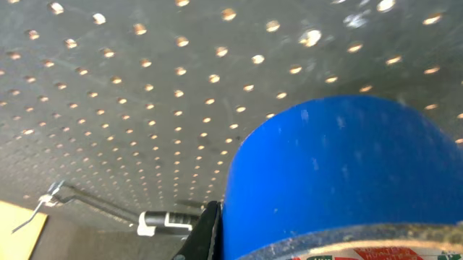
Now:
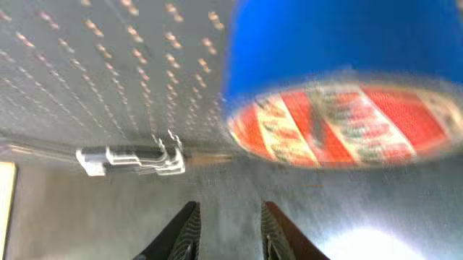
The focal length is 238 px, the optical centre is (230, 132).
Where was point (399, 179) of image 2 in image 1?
out of view
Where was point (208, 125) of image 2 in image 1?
hidden
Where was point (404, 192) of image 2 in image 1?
out of view
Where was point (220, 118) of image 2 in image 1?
hidden
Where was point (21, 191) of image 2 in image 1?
[45, 238]
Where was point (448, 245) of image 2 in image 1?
out of view
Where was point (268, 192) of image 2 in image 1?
out of view
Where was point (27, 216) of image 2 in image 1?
out of view
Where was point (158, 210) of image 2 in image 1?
out of view
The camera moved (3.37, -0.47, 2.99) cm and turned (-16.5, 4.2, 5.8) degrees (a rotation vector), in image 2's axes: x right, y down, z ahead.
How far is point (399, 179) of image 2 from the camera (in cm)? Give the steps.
In image 1: out of view, so can't triangulate
Depth by eye ≈ 24.9 cm
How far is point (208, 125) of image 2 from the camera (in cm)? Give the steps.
In image 1: hidden, so can't triangulate
Depth by eye ≈ 22.4 cm
